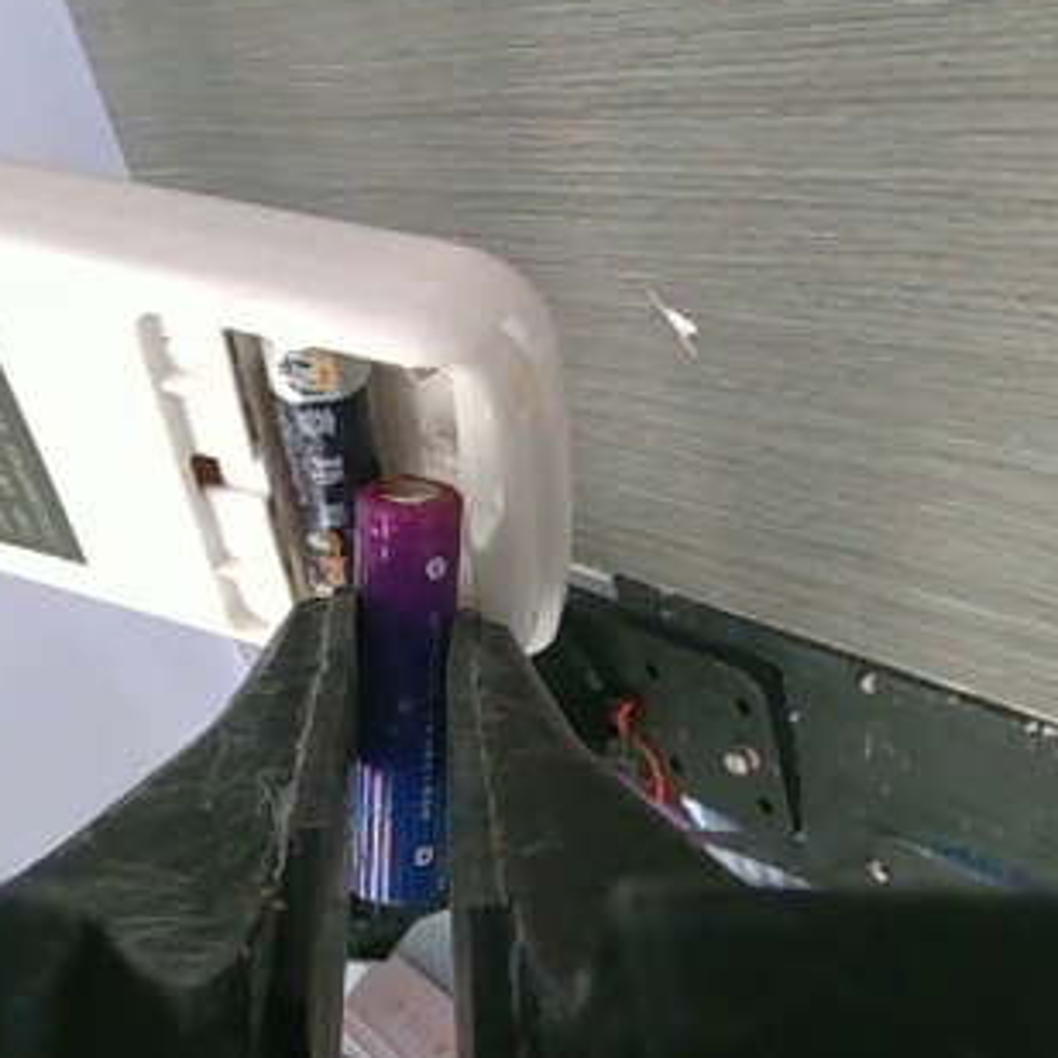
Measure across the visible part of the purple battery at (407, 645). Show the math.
True size ≈ 4.2 cm
Endpoints: (405, 905), (409, 479)
Size in pixels = √((409 - 405)² + (905 - 479)²) = 426 px
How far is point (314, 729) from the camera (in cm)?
10.9
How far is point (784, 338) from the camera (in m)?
0.385
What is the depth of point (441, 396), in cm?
12.9
